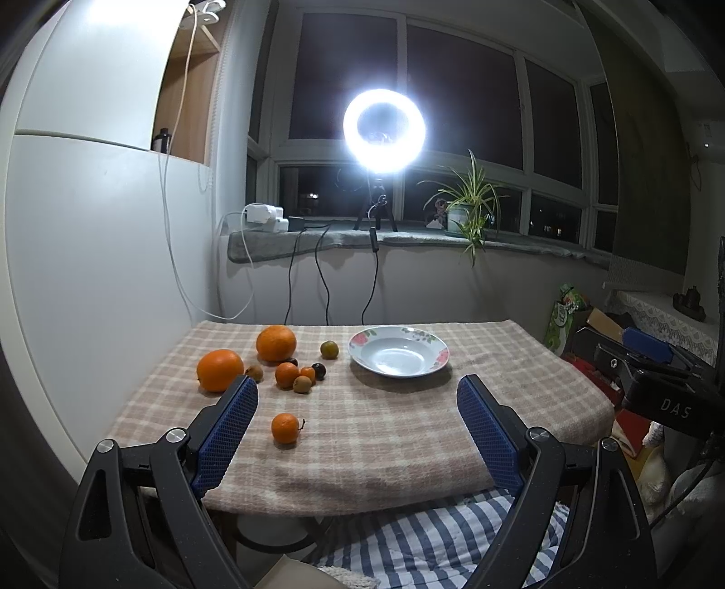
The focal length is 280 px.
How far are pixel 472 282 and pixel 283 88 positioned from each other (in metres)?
1.391

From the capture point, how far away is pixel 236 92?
2.153 ft

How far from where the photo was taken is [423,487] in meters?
0.246

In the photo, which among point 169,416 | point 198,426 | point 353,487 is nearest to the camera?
point 198,426

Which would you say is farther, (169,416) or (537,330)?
(537,330)

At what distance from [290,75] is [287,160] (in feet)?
1.748

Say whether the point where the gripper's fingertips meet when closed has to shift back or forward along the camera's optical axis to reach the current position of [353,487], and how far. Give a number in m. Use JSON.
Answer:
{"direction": "forward", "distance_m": 0.111}

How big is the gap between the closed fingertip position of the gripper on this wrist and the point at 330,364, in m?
0.361

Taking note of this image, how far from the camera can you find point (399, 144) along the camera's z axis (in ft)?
2.629

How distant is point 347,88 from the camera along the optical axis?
1230 mm

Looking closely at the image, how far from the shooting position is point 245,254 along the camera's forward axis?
719 millimetres

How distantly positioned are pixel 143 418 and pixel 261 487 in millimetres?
207

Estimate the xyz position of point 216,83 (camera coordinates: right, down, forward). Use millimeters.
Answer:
(-402, -625, 535)

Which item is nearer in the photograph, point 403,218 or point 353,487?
point 353,487

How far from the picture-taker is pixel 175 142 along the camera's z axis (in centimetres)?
57.4

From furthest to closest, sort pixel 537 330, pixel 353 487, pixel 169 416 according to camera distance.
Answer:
pixel 537 330 > pixel 169 416 > pixel 353 487

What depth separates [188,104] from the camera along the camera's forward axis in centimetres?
54.1

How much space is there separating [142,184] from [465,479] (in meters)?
0.645

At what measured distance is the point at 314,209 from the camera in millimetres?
1481

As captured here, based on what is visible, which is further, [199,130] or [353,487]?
[199,130]

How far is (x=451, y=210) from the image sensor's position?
0.838 metres

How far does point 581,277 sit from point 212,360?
1.255 meters

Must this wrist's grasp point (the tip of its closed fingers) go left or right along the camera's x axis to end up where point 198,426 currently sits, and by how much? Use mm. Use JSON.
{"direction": "left", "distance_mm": 53}

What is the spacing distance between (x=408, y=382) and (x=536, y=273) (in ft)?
2.401

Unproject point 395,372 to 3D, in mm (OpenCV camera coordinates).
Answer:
(62, 117, 445)

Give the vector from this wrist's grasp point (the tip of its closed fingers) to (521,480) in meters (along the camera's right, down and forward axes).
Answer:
(0.048, 0.018, -0.072)

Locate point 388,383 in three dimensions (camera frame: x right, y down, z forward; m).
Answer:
(0.049, 0.129, 0.424)
